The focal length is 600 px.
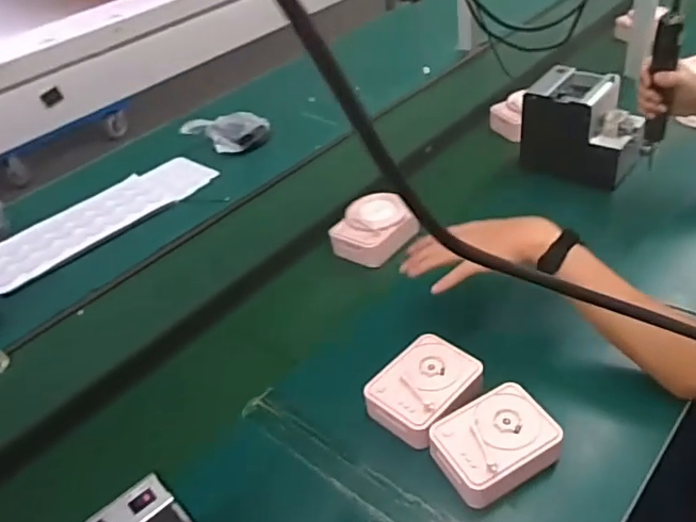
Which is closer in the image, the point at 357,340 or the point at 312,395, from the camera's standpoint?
the point at 312,395

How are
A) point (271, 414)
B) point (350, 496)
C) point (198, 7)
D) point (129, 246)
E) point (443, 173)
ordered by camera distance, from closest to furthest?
point (198, 7) < point (350, 496) < point (271, 414) < point (129, 246) < point (443, 173)

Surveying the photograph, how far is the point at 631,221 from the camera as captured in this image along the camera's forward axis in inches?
39.19

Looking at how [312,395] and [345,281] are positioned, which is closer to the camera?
[312,395]

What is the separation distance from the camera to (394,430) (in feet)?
2.221

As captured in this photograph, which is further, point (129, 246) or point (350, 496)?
point (129, 246)

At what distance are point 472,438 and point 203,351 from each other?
1.354 ft

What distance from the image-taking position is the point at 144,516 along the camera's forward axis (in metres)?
0.506

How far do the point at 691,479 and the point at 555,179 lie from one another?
0.574m

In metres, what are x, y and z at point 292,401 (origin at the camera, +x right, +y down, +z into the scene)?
(-0.068, 0.183, 0.771)

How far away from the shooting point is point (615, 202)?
39.37 inches

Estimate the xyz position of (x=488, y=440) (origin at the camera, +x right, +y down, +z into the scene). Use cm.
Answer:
(15.4, 19.6, 62.0)

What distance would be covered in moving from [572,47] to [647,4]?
32.4cm

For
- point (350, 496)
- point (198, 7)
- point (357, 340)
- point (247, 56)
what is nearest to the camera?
point (198, 7)

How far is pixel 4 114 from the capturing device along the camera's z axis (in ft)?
1.582

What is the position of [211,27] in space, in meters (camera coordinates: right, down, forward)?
(-0.121, -0.212, 0.594)

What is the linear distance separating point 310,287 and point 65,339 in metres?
0.391

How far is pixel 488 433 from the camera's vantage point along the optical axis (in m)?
0.626

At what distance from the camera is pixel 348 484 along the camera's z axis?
656 millimetres

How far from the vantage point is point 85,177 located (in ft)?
4.244

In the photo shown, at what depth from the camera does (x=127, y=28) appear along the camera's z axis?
51.4cm

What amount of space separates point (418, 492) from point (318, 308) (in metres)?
0.352

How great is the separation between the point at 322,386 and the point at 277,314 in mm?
162
